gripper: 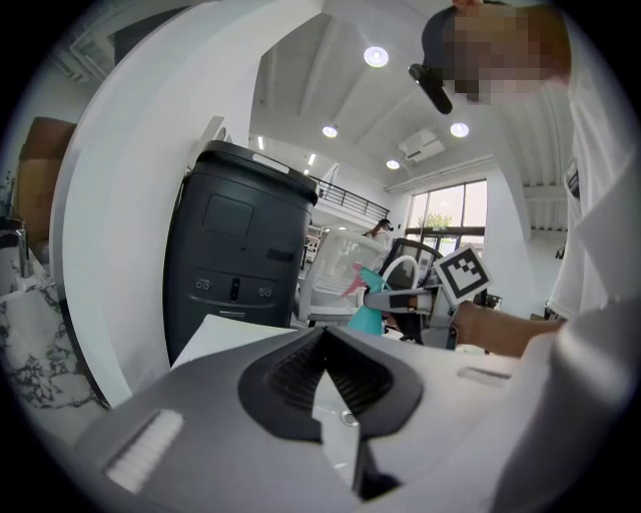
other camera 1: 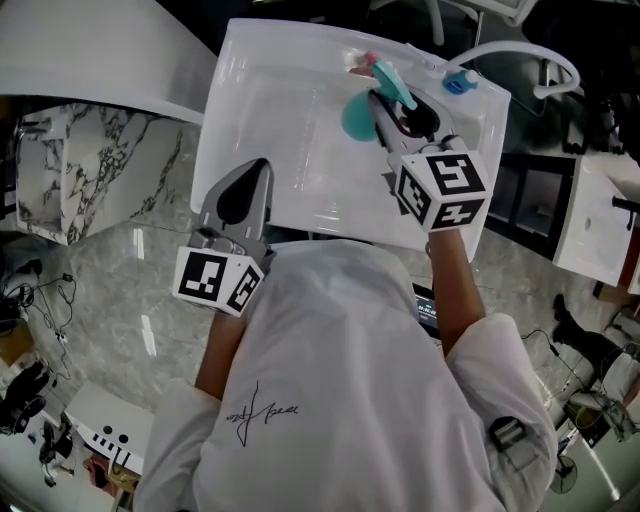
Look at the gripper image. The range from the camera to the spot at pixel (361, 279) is 0.27 m.
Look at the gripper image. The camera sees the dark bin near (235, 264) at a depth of 0.49 m.
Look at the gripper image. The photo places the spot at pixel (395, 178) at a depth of 6.06 m.
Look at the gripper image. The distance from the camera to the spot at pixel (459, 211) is 4.13 m.
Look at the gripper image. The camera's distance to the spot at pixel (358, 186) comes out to 6.39 m.
